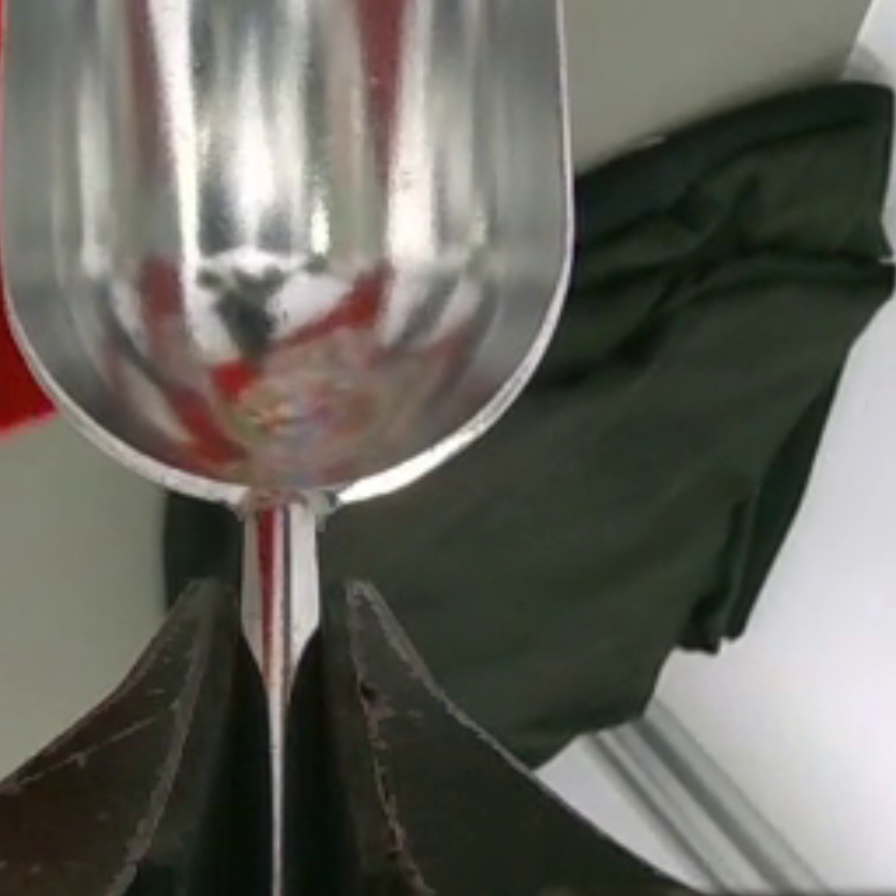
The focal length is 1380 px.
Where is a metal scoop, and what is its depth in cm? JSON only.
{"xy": [285, 124], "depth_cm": 12.9}
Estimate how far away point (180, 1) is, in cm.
13.2
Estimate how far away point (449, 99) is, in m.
0.132
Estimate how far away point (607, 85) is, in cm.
35.6
